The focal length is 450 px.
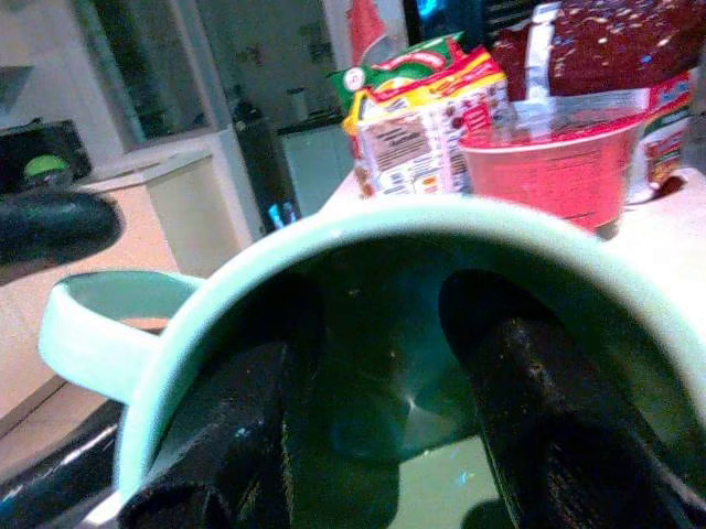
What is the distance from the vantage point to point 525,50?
0.398 m

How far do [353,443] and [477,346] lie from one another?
6.3 cm

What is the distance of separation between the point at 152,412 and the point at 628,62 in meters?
0.416

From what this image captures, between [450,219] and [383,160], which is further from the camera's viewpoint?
[383,160]

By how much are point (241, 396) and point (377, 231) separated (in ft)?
0.099

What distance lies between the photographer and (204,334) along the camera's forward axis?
67mm

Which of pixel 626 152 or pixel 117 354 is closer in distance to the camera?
pixel 117 354

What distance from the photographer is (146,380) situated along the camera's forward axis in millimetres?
65

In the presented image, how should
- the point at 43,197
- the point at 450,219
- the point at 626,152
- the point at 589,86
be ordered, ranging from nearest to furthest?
the point at 450,219 → the point at 43,197 → the point at 626,152 → the point at 589,86

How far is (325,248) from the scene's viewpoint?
66 millimetres

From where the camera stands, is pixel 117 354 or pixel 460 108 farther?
pixel 460 108

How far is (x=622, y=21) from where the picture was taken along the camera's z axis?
1.156ft

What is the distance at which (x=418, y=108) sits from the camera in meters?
0.395

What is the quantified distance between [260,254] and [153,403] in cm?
2.7

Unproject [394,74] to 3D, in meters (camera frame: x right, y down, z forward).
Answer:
(0.046, -0.200, 0.479)

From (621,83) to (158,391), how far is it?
0.409 metres

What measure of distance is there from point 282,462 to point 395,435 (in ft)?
0.234

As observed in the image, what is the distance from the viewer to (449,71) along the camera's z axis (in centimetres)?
42.3

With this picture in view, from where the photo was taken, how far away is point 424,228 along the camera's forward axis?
64 millimetres

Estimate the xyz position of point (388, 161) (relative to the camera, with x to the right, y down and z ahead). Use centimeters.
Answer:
(3.4, -8.9, 40.4)

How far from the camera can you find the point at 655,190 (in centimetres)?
38.1

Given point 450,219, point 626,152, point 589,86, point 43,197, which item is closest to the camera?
point 450,219

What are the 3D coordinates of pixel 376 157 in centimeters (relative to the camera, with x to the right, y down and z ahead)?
(2.2, -9.2, 40.2)
